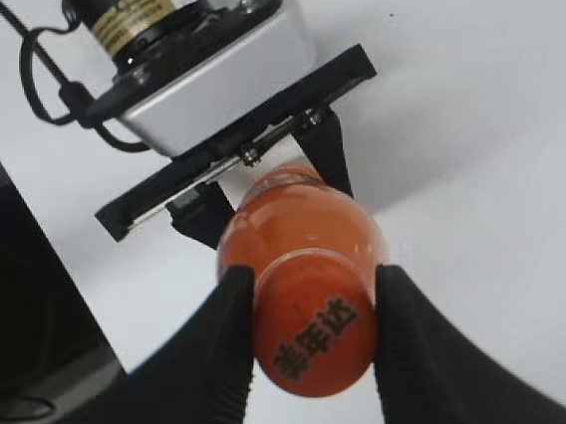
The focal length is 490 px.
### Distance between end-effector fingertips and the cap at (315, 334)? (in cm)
Around 1.4 cm to the cap at (315, 334).

